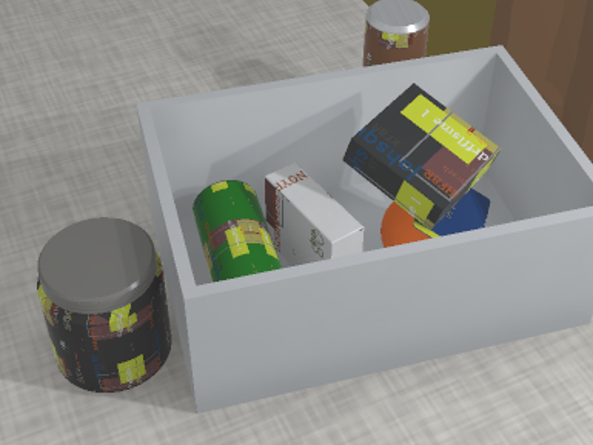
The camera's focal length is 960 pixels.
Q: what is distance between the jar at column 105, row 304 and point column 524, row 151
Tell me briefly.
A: About 0.350 metres apart.
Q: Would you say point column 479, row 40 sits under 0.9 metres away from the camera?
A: no
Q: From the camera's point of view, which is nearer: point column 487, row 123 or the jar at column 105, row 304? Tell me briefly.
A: The closer one is the jar at column 105, row 304.
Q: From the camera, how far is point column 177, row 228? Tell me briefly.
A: 0.626 metres.
